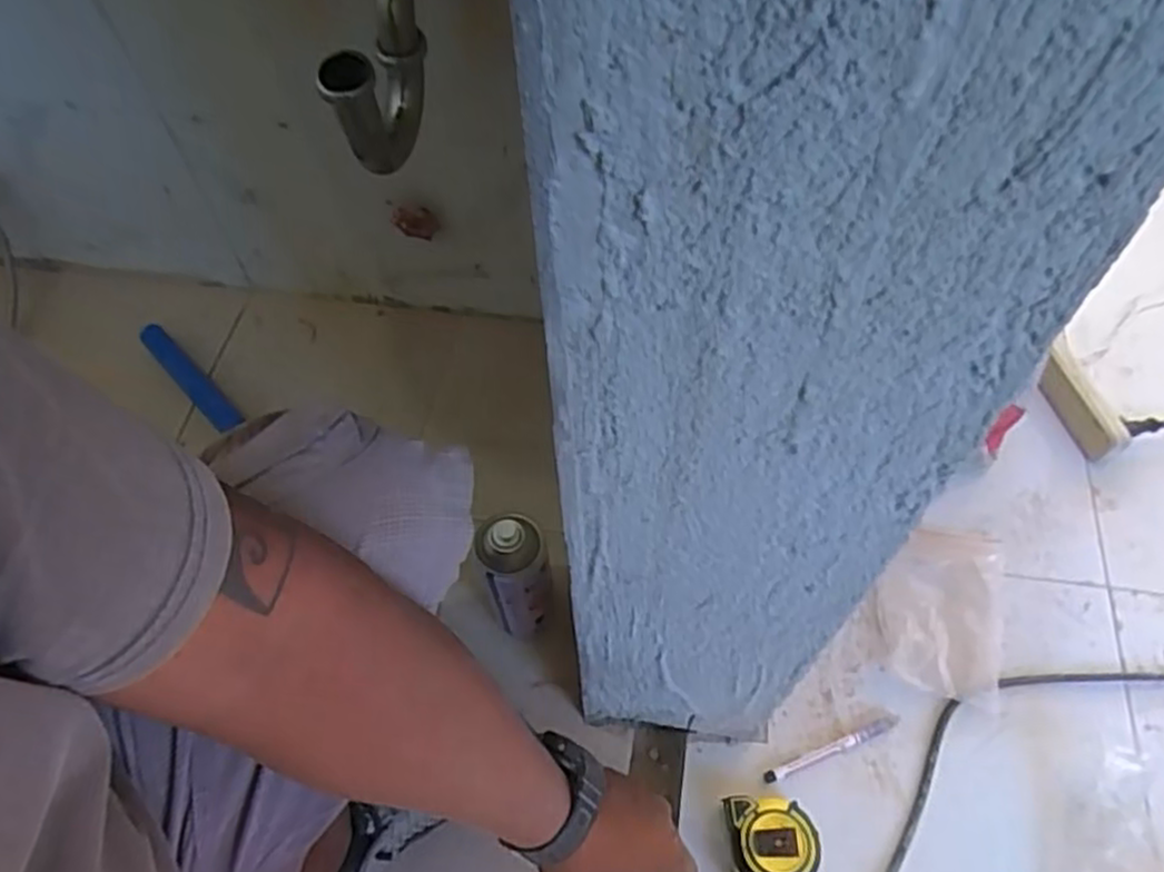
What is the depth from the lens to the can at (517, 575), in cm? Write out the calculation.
Edges: (490, 518), (533, 636)
Actual size across the line of sight ~ 11.7 cm
Size in pixels = sqrt((533 - 490)**2 + (636 - 518)**2) = 126 px
Focal length ~ 800 px
Distance = focal length * actual size / size in pixels = 800 * 11.7 / 126 = 74.3 cm
